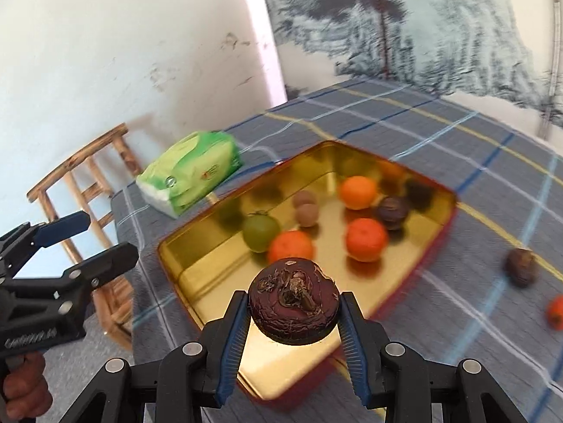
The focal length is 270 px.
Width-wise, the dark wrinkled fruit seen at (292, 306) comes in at 38 millimeters.
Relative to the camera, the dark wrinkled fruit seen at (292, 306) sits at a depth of 106 millimeters.
